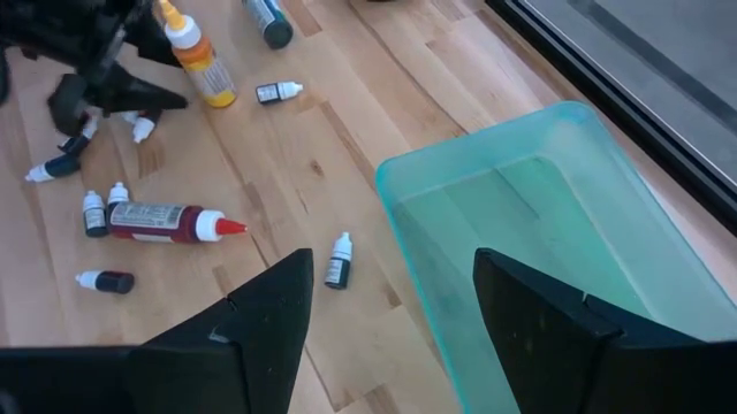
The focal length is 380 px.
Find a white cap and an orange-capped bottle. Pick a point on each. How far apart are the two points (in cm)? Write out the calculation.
White cap: at (209, 217), depth ≈ 32.8 cm
Orange-capped bottle: at (192, 50), depth ≈ 34.0 cm
Difference in the image plane ≈ 15.5 cm
Depth difference = 34.0 - 32.8 = 1.2 cm
Straight-line distance = sqrt(difference in the image plane^2 + depth difference^2) = sqrt(15.5^2 + 1.2^2) = 15.5 cm
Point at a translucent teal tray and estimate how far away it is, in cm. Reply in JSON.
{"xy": [527, 189], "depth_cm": 35.0}
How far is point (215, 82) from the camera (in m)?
0.38
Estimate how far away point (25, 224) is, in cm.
36.8
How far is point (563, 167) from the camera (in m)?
0.35
